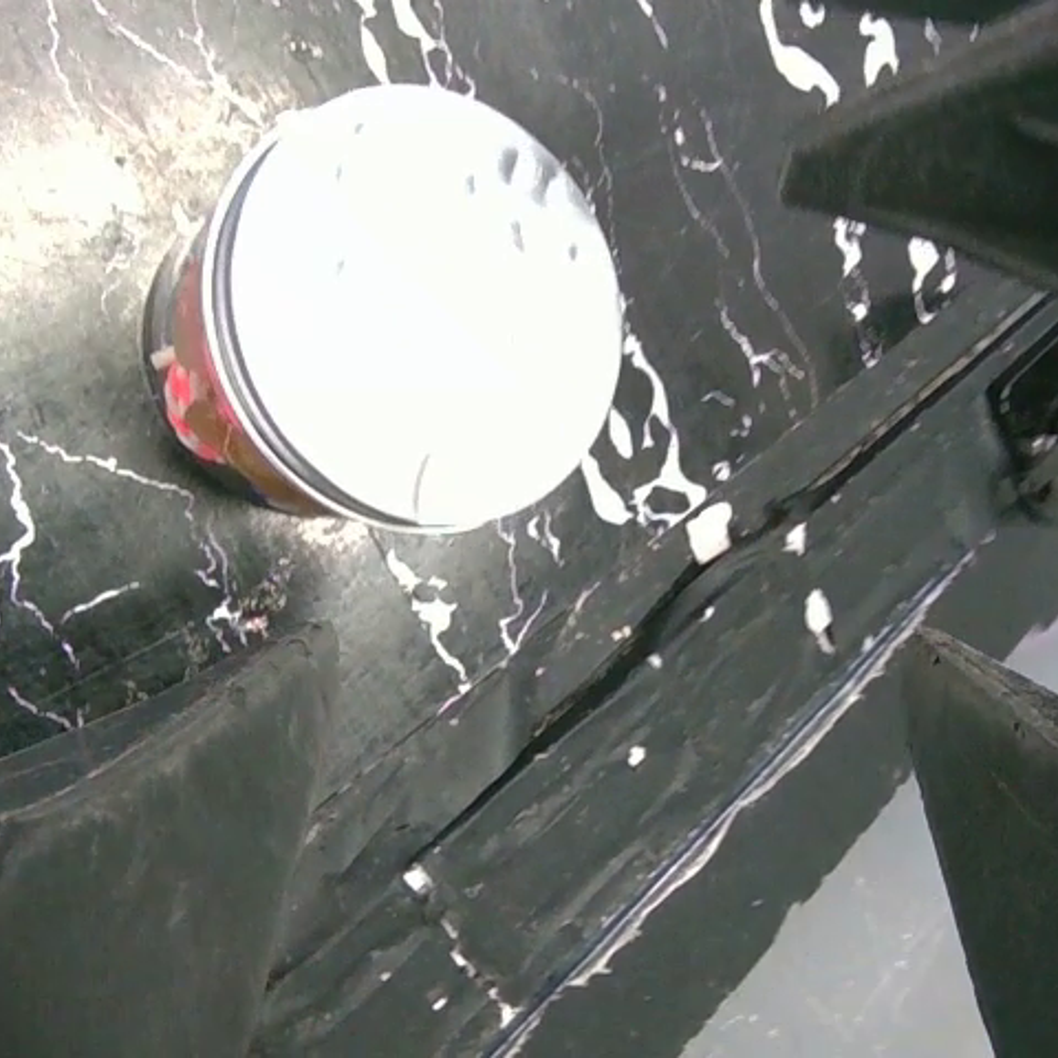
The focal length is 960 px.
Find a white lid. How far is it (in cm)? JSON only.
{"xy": [424, 296], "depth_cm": 17.9}
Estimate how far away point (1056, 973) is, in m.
0.097
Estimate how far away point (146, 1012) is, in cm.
9.3
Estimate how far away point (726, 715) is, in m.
0.324
